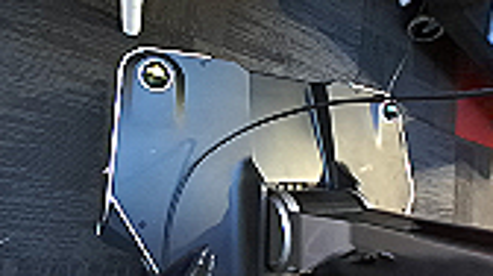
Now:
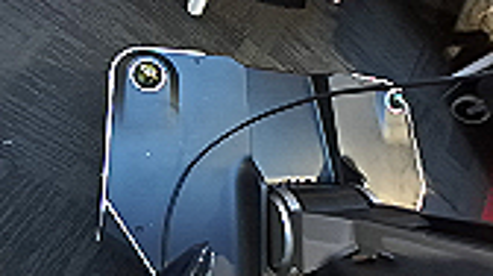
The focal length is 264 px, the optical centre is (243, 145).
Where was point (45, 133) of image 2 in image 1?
[31, 178]
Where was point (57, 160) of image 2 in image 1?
[49, 202]
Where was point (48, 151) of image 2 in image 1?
[38, 195]
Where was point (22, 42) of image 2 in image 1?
out of view
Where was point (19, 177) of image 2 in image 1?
[13, 227]
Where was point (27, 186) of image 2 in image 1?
[24, 234]
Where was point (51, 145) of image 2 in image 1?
[40, 188]
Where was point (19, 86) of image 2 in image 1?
out of view
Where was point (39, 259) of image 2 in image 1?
out of view
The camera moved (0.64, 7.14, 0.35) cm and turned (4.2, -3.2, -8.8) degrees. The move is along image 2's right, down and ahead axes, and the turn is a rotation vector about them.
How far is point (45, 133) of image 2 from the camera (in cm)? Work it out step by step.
Same point in image 1: (31, 178)
Lens distortion: small
Without the rotation = (31, 178) rotated by (-4.2, 3.2, 8.8) degrees = (49, 165)
Parallax in y = 165 − 133 = 32 px
Pixels from centre = 165 − 145 = 20 px
Depth = (focal length × move down − pixels from centre × move ahead) / parallax = (264 × 7.14 − 20 × 0.35) / 32 = (1884.96 − 7) / 32 = 1877.96 / 32 = 58.7 cm
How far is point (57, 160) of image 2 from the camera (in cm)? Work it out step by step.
Same point in image 1: (49, 202)
Lens distortion: small
Without the rotation = (49, 202) rotated by (-4.2, 3.2, 8.8) degrees = (61, 191)
Parallax in y = 191 − 160 = 31 px
Pixels from centre = 191 − 145 = 46 px
Depth = (focal length × move down − pixels from centre × move ahead) / parallax = (264 × 7.14 − 46 × 0.35) / 31 = (1884.96 − 16.1) / 31 = 1868.86 / 31 = 60.3 cm
